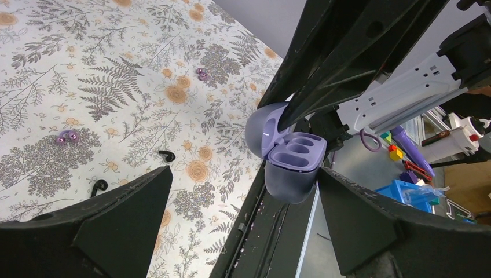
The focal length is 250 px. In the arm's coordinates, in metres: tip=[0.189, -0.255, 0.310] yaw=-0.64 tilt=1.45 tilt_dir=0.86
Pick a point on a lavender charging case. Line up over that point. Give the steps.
Lavender charging case: pixel (292, 152)
Going straight down, the gripper lands at: (243, 172)
Error right in the picture ≈ 0.015 m
Error up in the picture ≈ 0.004 m
Picture right, in the arm's axes = (cos(yaw), sin(yaw)) = (cos(-0.64), sin(-0.64)) = (0.802, -0.597)
Picture up, in the arm's axes = (-sin(yaw), cos(yaw)) = (0.597, 0.802)
Move = error right · picture right + error up · picture up = 0.015 · (0.802, -0.597) + 0.004 · (0.597, 0.802) = (0.014, -0.006) m
New position = tip + move = (0.189, -0.255) + (0.014, -0.006) = (0.203, -0.261) m
Distance to move = √(0.014² + (-0.006)²) = 0.015 m
Lined up before the move (within 0.02 m)? 0.015 < 0.02, so yes
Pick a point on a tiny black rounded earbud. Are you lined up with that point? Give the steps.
Tiny black rounded earbud: pixel (101, 185)
Going straight down, the gripper lands at: (243, 172)
Error right in the picture ≈ -0.089 m
Error up in the picture ≈ 0.078 m (measured in the arm's xy plane; from this camera angle, the point appears below the landing spot)
Picture right, in the arm's axes = (cos(yaw), sin(yaw)) = (cos(-0.64), sin(-0.64)) = (0.802, -0.597)
Picture up, in the arm's axes = (-sin(yaw), cos(yaw)) = (0.597, 0.802)
Move = error right · picture right + error up · picture up = -0.089 · (0.802, -0.597) + 0.078 · (0.597, 0.802) = (-0.025, 0.116) m
New position = tip + move = (0.189, -0.255) + (-0.025, 0.116) = (0.164, -0.139) m
Distance to move = √((-0.025)² + 0.116²) = 0.119 m
Lined up (within 0.02 m)? 0.119 ≥ 0.02, so no
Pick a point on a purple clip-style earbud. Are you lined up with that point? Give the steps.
Purple clip-style earbud: pixel (69, 133)
Going straight down, the gripper lands at: (243, 172)
Error right in the picture ≈ -0.154 m
Error up in the picture ≈ 0.148 m
Picture right, in the arm's axes = (cos(yaw), sin(yaw)) = (cos(-0.64), sin(-0.64)) = (0.802, -0.597)
Picture up, in the arm's axes = (-sin(yaw), cos(yaw)) = (0.597, 0.802)
Move = error right · picture right + error up · picture up = -0.154 · (0.802, -0.597) + 0.148 · (0.597, 0.802) = (-0.035, 0.211) m
New position = tip + move = (0.189, -0.255) + (-0.035, 0.211) = (0.154, -0.044) m
Distance to move = √((-0.035)² + 0.211²) = 0.214 m
Lined up (within 0.02 m)? 0.214 ≥ 0.02, so no
